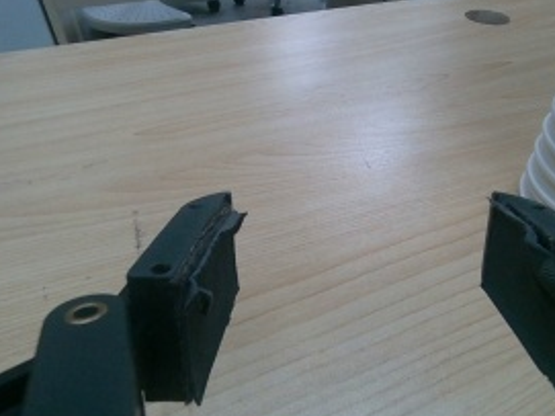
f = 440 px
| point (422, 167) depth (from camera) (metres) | 0.269 |
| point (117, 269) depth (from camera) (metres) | 0.219 |
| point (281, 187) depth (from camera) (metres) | 0.259 |
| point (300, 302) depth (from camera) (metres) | 0.199 |
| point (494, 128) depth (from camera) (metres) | 0.300 |
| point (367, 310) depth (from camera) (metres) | 0.194 |
